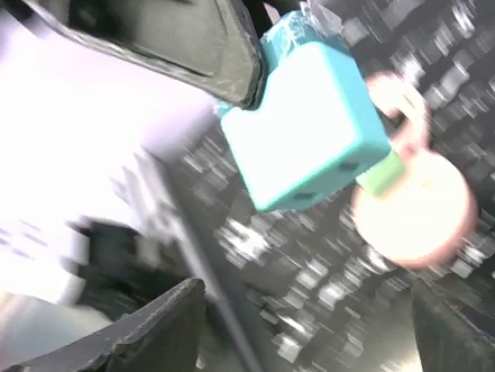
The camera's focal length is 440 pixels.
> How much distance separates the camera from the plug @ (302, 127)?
12.1 cm
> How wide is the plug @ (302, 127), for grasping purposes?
4.6 cm
